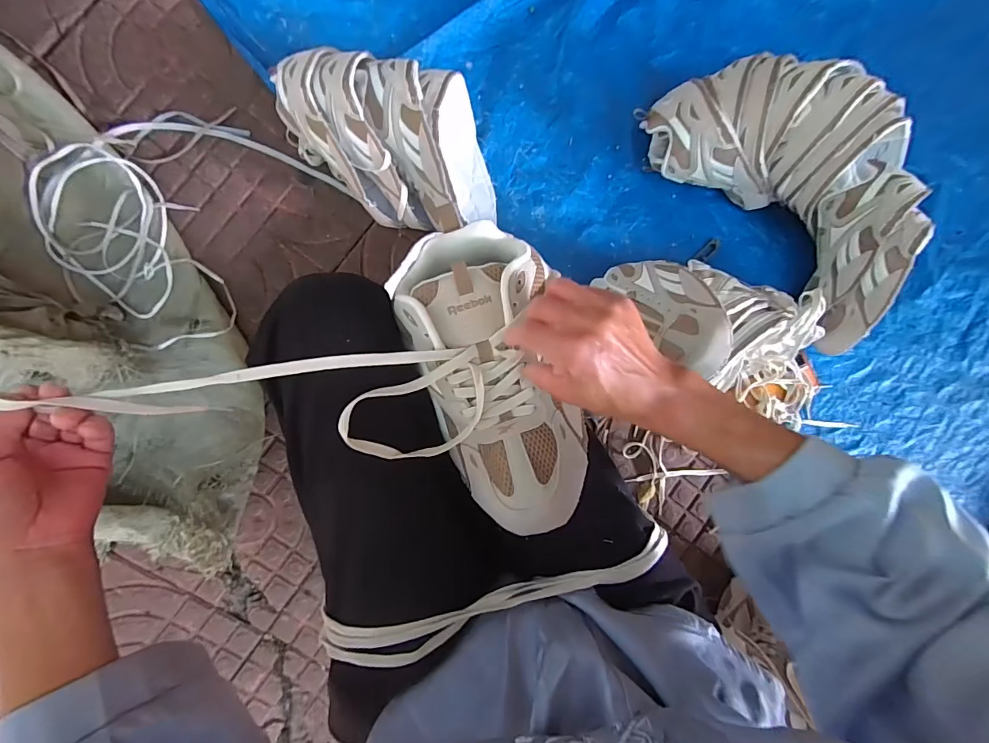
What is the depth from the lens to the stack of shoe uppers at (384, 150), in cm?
62.5
